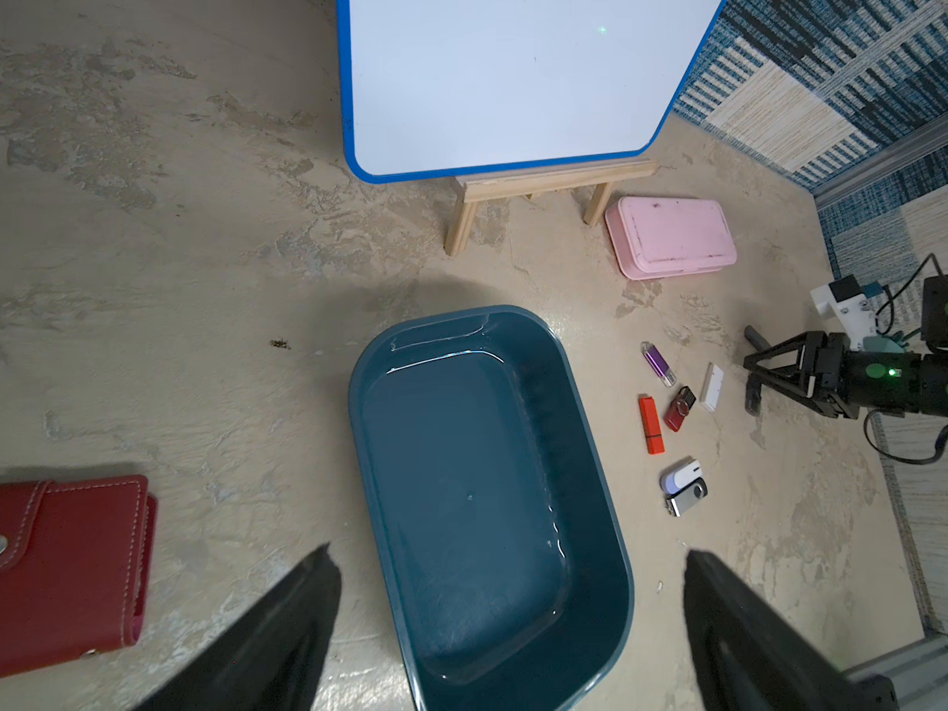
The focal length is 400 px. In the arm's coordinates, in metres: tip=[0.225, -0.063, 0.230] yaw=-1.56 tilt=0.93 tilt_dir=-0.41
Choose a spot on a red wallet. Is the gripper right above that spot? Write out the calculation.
Red wallet: pixel (57, 541)
Going straight down, the gripper lands at: (387, 533)
Error right in the image ≈ -0.147 m
Error up in the image ≈ -0.001 m
Image right, in the arm's axes = (cos(yaw), sin(yaw)) = (cos(-1.56), sin(-1.56)) = (0.011, -1.000)
Image up, in the arm's axes = (-sin(yaw), cos(yaw)) = (1.000, 0.011)
Move = error right × image right + error up × image up = -0.147 × (0.011, -1.000) + (-0.001) × (1.000, 0.011) = (-0.003, 0.147) m
Goal = tip + move = (0.225, -0.063) + (-0.003, 0.147) = (0.222, 0.084) m
Distance to move = √((-0.003)² + 0.147²) = 0.147 m
Lined up (within 0.02 m)? 0.147 ≥ 0.02, so no
